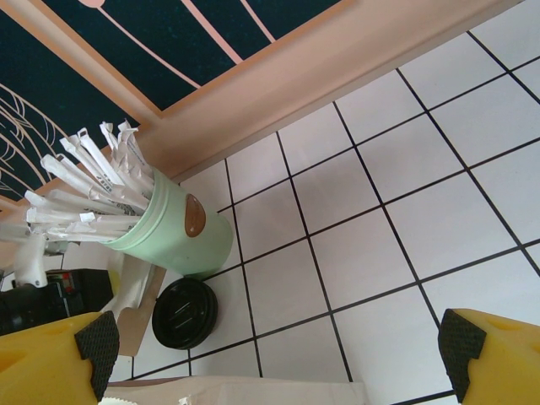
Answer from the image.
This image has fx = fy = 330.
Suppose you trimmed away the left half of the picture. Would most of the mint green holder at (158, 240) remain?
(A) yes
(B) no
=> B
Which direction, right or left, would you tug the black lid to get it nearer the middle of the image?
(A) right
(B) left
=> A
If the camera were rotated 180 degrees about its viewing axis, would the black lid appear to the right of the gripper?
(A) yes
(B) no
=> A
